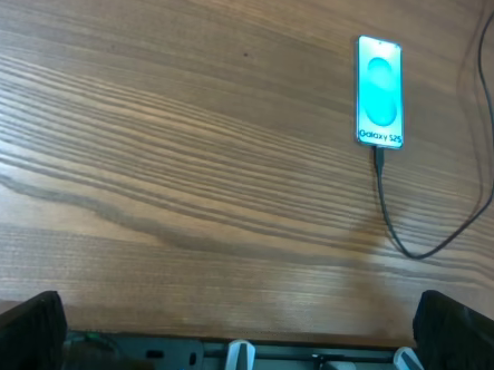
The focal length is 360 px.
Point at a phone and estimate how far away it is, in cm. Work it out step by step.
Pixel: (379, 70)
Edge pixels: (380, 40), (380, 146)
Size in the image = 146 - 40 = 106 px
Physical size: about 14.2 cm
Depth = focal length * physical size / size in the image = 360 * 14.2 / 106 = 48.2 cm
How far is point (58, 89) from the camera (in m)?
0.343
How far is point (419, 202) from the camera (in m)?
0.471
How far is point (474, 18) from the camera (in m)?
0.553
